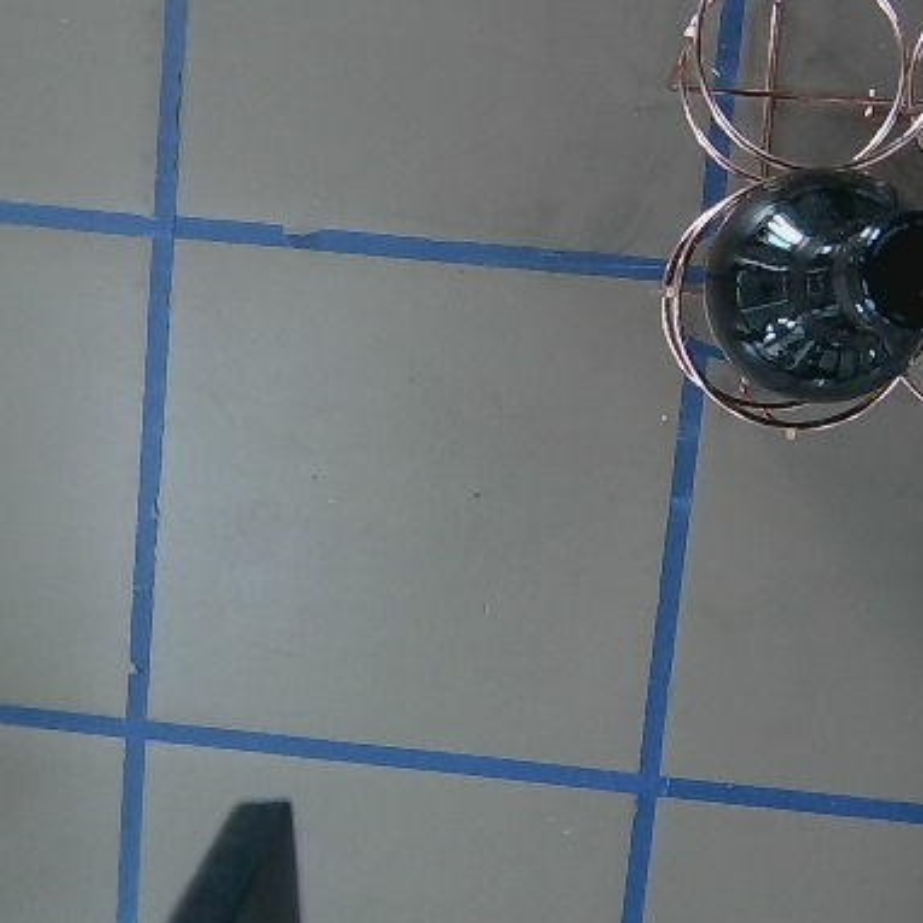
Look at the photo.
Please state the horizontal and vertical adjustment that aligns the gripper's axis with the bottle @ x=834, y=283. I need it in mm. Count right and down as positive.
(58, -78)
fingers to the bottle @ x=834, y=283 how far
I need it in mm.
154
